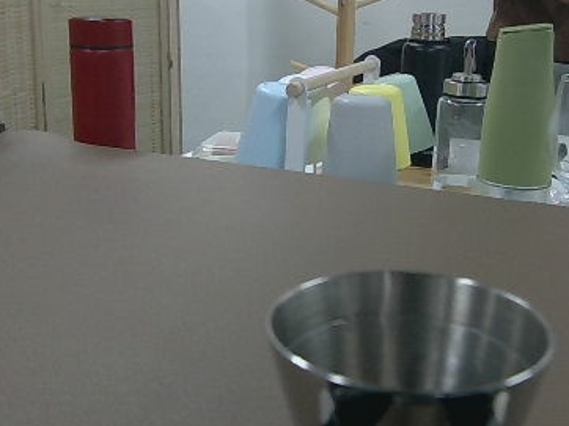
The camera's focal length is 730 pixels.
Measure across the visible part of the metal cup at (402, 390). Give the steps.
Actual size ≈ 3.9 cm
Opposite edges: (285, 390), (535, 390)
Size in pixels = 535 - 285 = 250 px
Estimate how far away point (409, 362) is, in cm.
14.4
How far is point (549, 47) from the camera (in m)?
0.671
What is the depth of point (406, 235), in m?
0.498
